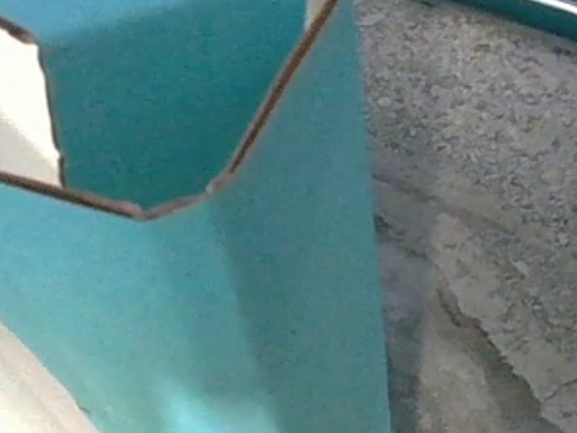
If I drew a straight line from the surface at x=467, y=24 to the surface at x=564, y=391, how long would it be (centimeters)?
That's roughly 7.6 centimeters.
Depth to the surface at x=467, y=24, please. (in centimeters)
The depth is 15.9 centimeters.
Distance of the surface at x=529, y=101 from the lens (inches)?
Depth: 5.8 inches.
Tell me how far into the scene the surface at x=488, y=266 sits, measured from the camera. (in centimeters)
It's 14.8 centimeters away.
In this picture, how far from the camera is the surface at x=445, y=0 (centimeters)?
That's 16.0 centimeters.
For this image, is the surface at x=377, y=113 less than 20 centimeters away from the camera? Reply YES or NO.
YES
